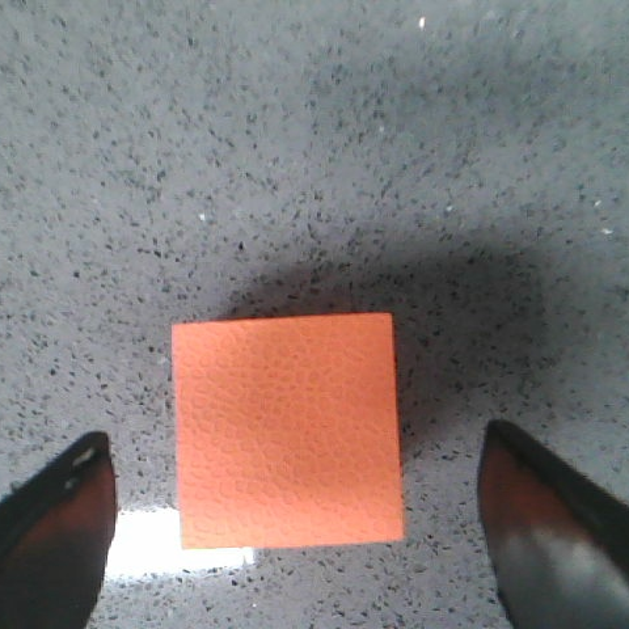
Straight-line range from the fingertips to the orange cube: six centimetres.
